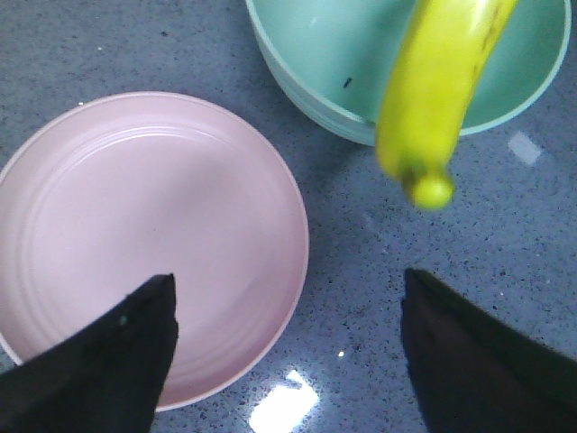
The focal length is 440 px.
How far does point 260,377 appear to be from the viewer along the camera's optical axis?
28.5cm

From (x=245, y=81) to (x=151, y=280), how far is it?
0.249 meters

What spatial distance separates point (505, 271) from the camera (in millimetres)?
323

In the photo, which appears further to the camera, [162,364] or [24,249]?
[24,249]

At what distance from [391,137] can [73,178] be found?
215mm

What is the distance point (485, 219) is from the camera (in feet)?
1.083

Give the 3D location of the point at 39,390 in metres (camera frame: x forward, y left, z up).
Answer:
(0.061, 0.034, -0.026)

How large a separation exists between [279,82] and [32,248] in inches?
7.29

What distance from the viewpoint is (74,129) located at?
286 millimetres

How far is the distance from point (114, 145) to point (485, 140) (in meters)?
0.273

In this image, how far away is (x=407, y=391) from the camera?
0.965ft

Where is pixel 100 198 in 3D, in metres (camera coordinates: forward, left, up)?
(0.294, 0.124, 0.000)

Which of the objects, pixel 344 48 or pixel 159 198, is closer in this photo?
pixel 159 198

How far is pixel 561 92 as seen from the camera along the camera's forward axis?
365 millimetres

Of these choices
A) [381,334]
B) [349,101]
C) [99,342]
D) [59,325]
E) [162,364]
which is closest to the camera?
[99,342]

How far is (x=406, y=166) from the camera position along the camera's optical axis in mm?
171

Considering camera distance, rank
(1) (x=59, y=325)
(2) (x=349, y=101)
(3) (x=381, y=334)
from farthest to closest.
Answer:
(2) (x=349, y=101)
(3) (x=381, y=334)
(1) (x=59, y=325)

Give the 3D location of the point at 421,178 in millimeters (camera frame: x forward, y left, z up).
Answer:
(160, -48, 7)

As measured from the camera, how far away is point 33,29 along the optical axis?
31.9cm

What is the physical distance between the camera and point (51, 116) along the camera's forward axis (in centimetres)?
30.6

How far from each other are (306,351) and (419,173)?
172mm

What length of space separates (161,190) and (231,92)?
0.089m

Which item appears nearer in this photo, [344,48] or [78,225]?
[78,225]
